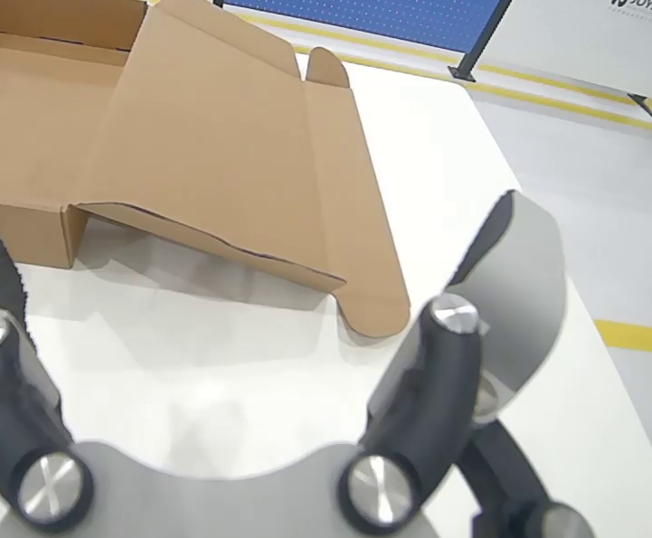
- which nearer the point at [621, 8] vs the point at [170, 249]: the point at [170, 249]
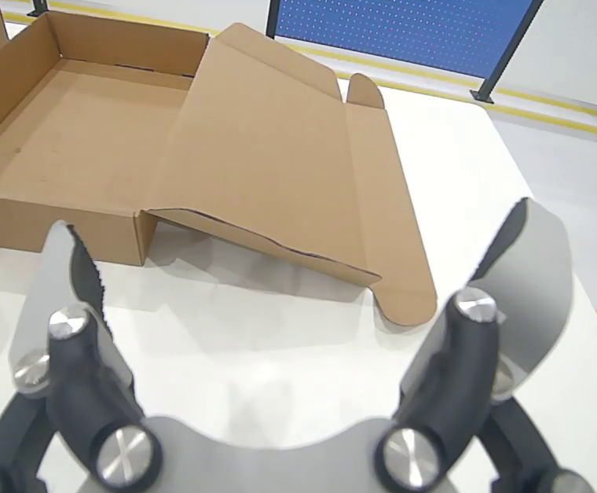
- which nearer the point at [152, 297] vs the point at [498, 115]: the point at [152, 297]
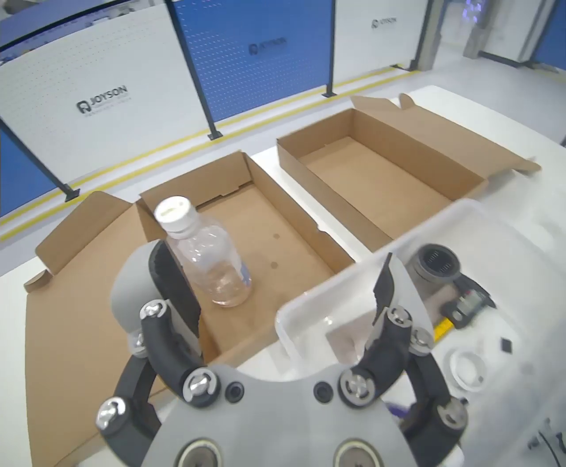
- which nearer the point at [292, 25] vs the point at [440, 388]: the point at [440, 388]
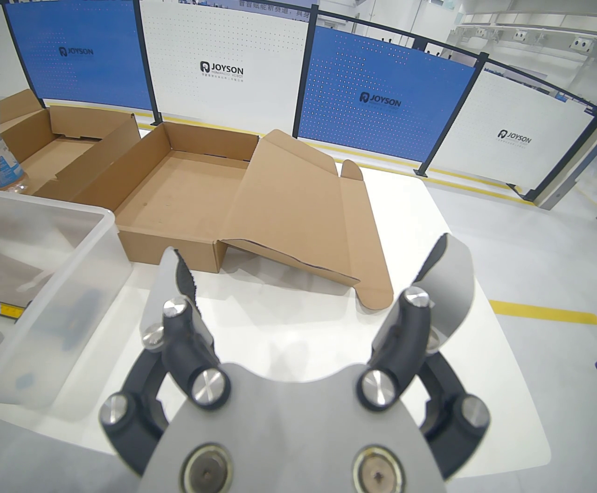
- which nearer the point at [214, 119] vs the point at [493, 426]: the point at [493, 426]
